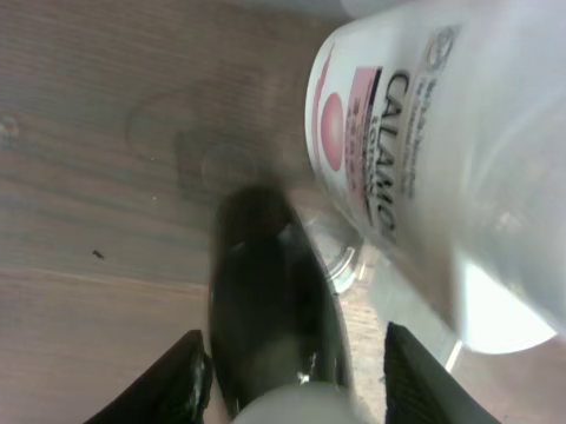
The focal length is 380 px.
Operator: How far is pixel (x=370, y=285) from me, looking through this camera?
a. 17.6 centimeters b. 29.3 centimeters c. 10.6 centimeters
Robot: a
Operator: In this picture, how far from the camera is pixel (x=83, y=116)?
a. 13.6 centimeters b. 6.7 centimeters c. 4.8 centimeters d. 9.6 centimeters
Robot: a
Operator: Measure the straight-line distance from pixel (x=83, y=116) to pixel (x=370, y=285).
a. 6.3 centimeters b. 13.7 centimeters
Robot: b
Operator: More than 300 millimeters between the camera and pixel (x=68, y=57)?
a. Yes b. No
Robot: b
